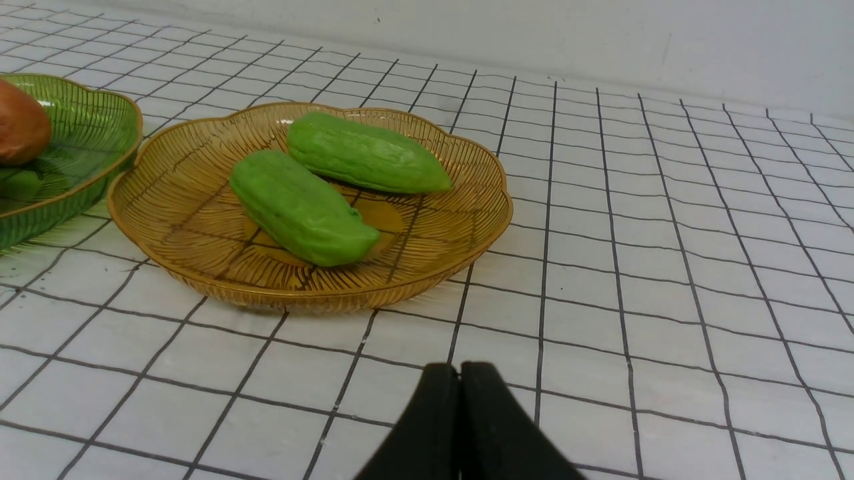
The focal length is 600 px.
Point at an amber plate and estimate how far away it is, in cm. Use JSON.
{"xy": [176, 211], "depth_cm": 40.5}
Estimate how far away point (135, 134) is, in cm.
44.1
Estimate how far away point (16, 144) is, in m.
0.412
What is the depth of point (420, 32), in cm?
75.7
